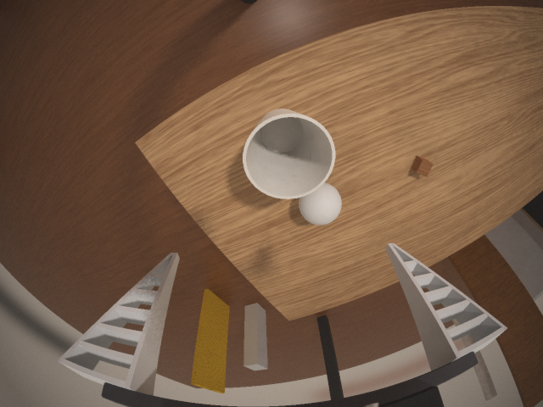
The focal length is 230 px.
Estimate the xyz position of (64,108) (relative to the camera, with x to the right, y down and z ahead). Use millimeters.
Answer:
(-1149, -524, 845)

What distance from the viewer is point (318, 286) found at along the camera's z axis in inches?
17.81

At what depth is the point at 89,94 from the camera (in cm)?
83.5

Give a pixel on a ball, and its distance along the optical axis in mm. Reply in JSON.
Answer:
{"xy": [321, 205], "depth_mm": 273}

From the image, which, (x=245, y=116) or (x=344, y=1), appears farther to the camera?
(x=344, y=1)

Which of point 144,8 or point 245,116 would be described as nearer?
point 245,116

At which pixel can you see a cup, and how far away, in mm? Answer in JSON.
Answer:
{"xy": [288, 154], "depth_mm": 278}

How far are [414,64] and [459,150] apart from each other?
0.171 m

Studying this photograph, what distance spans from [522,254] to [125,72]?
10.118ft

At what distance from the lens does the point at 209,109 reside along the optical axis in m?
0.253

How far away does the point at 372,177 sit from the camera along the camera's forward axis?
31.4 centimetres

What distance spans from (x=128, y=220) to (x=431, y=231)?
1522mm

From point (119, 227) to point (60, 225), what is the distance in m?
0.639

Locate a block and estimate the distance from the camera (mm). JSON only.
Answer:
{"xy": [422, 166], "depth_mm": 285}

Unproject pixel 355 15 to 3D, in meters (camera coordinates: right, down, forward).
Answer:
(0.366, -0.816, 0.729)

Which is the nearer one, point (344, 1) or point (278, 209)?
point (278, 209)

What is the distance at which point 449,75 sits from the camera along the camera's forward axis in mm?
224

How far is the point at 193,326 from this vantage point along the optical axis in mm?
2083

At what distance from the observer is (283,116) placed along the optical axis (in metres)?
0.179

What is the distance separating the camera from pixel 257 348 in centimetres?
146.8
